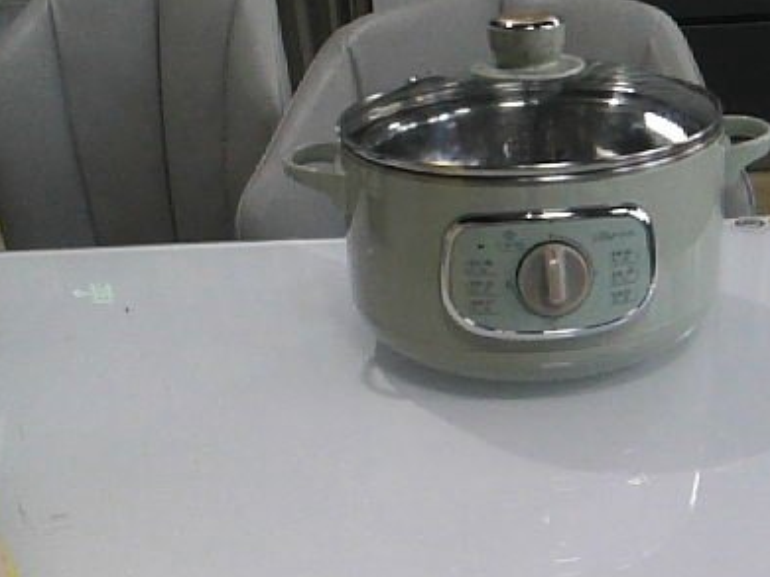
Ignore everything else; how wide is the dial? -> Around 40 mm, I'd say.
